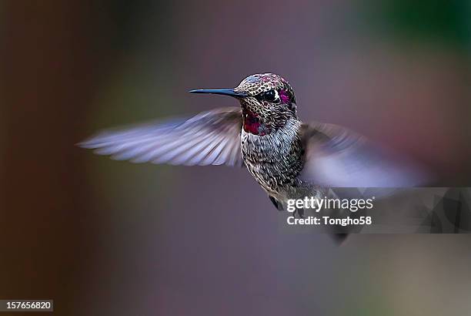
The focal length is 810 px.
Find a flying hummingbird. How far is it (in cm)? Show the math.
Location: (263, 144)
Endpoints: (78, 144), (420, 169)
Size in pixels = √((420 − 78)² + (169 − 144)²) = 343 px
Physical size ≈ 10.5 cm
Depth = focal length × physical size ÷ size in pixels = 810 × 10.5 ÷ 343 = 24.8 cm
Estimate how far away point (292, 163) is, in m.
0.25
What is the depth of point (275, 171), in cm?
25.6
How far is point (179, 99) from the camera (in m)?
0.38
